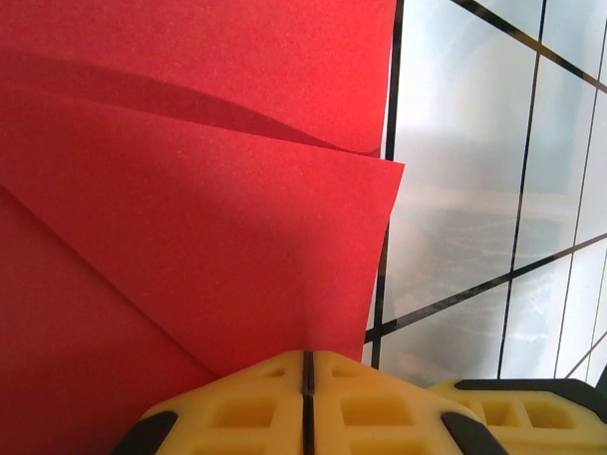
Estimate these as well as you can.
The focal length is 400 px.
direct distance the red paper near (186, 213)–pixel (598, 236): 0.326 metres
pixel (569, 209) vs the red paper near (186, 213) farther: pixel (569, 209)
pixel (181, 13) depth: 0.065 metres
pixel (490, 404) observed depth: 0.113 metres
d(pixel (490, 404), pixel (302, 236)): 0.077 metres
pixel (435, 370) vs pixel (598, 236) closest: pixel (435, 370)
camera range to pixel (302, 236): 0.089 metres
